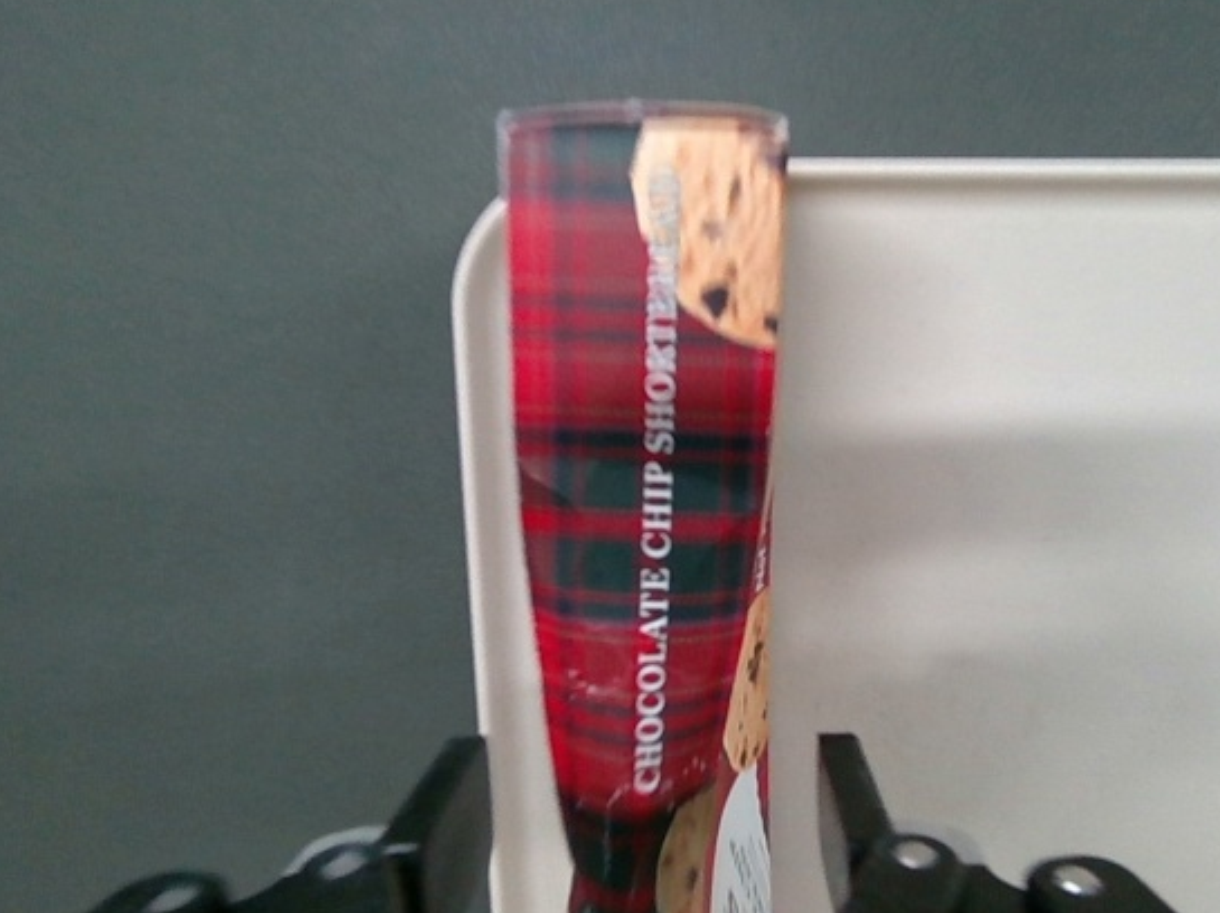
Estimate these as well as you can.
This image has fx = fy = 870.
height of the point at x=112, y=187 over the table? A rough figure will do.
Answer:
The point at x=112, y=187 is 0 inches above the table.
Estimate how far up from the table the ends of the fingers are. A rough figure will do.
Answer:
The tool tip's height over the table is 1 inch.
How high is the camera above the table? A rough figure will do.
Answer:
The lens's height over the table is 7 inches.
